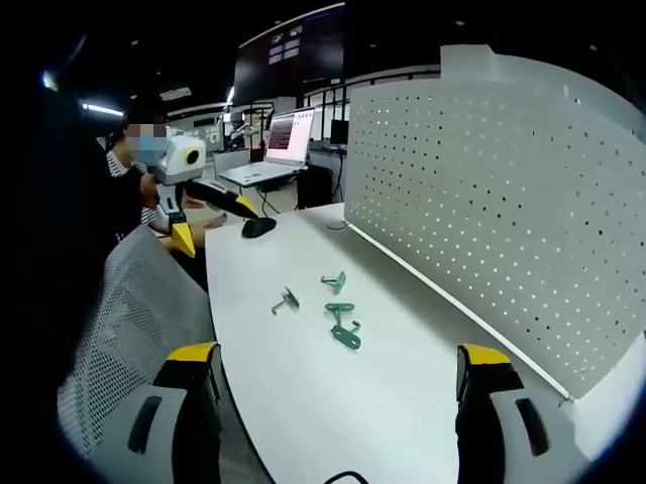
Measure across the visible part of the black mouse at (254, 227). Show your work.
Physical size ≈ 7.9 cm
Opposite edges: (243, 227), (273, 227)
Apparent size = 273 − 243 = 30 px
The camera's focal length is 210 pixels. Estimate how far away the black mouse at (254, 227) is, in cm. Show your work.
Depth = focal length × physical size / apparent size = 210 × 7.9 / 30 = 55.3 cm
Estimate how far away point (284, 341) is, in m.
0.268
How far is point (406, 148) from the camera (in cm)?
35.2
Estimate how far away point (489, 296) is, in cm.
26.9
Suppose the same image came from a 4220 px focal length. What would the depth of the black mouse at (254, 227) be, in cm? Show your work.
Depth = focal length × physical size / apparent size = 4220 × 7.9 / 30 = 1111.3 cm
